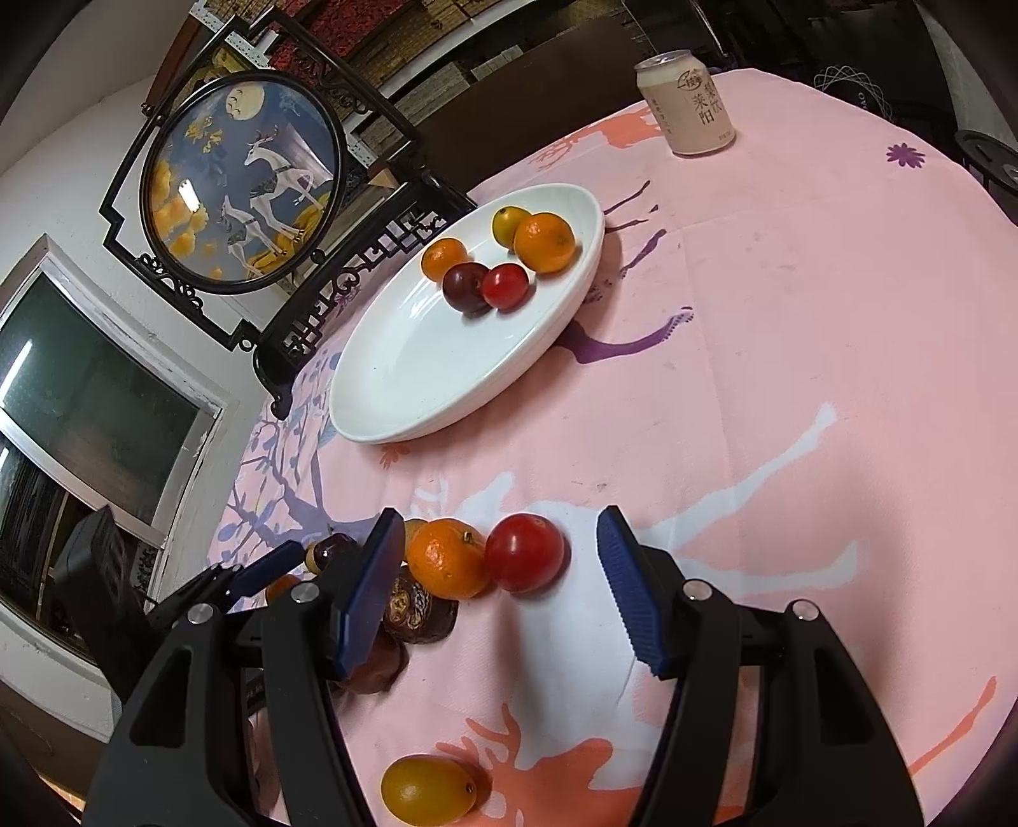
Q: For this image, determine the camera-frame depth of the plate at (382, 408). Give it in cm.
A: It's roughly 29.3 cm from the lens.
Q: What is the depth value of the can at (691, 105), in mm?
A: Around 207 mm.
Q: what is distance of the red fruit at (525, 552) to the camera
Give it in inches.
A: Approximately 5.4 in.
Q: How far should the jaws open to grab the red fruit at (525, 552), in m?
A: It measures about 0.032 m.
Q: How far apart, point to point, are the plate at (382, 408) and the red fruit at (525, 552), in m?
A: It's about 0.195 m.
